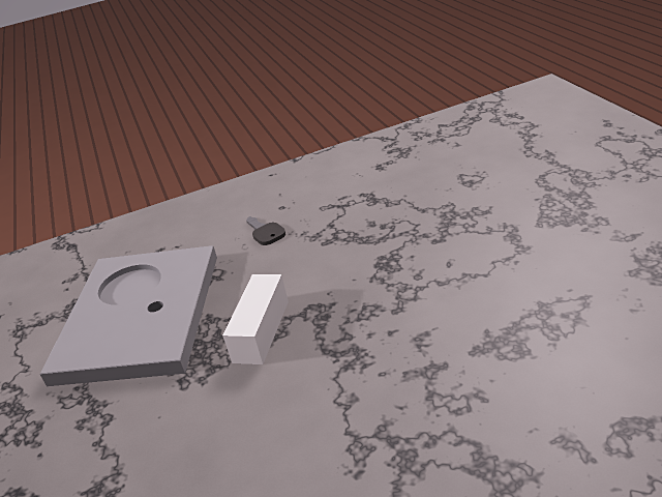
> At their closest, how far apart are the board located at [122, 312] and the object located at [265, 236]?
Approx. 3.3 cm.
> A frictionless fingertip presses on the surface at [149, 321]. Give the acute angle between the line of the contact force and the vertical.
Approx. 0 deg.
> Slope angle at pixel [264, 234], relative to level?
Approx. 0 deg.
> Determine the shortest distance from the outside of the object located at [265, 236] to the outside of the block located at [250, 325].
Approx. 6.7 cm.
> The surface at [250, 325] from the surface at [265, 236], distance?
Approx. 12.8 cm.
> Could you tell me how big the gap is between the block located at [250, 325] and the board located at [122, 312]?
Approx. 2.9 cm.
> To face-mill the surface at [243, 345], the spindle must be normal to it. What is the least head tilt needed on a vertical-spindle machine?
Approx. 90 deg.
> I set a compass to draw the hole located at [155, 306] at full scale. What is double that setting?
Approx. 1.1 cm.
